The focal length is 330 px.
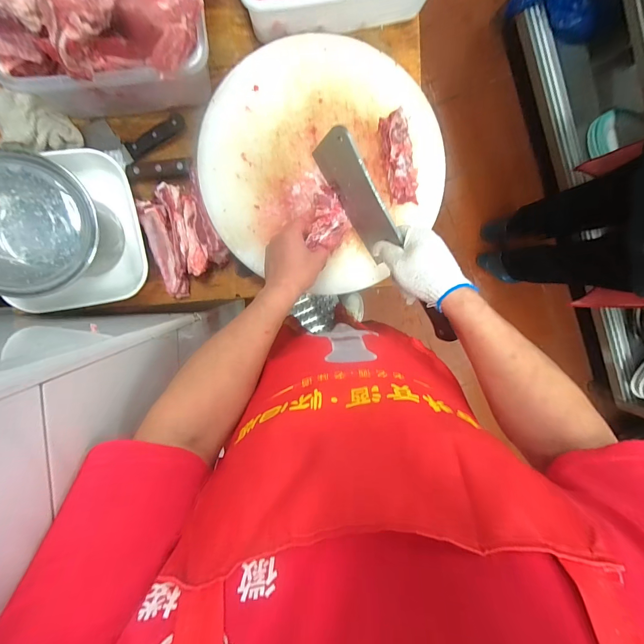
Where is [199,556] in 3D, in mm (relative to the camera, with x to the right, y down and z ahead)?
(-74, 141, 197)

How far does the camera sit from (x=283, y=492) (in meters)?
0.218

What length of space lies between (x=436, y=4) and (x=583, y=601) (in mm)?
1897

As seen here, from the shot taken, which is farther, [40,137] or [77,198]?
[40,137]

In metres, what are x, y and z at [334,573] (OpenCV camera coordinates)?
(0.007, 0.136, 0.176)

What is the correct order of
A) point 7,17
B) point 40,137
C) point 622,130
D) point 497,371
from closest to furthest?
point 497,371 → point 7,17 → point 40,137 → point 622,130

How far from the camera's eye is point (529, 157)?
1.368m

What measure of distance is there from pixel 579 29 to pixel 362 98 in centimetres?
125.5

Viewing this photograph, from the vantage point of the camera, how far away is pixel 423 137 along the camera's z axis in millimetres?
572

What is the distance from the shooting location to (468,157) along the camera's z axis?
1.467m

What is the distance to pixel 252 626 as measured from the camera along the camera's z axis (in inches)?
6.37

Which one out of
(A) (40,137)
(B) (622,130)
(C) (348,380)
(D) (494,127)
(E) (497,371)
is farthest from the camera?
(D) (494,127)

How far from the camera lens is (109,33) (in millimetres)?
461

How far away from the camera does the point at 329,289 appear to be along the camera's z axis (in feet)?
1.872

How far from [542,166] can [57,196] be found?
1.637 meters

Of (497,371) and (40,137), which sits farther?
(40,137)

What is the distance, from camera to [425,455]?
23.9 cm

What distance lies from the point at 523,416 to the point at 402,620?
279 millimetres

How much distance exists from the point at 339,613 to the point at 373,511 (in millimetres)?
49

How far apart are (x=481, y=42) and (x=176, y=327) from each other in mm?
1694

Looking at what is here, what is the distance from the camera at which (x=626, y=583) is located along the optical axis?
0.167 m

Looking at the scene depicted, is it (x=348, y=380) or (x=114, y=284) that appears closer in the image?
(x=348, y=380)

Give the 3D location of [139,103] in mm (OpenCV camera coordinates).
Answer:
(-310, -371, 554)
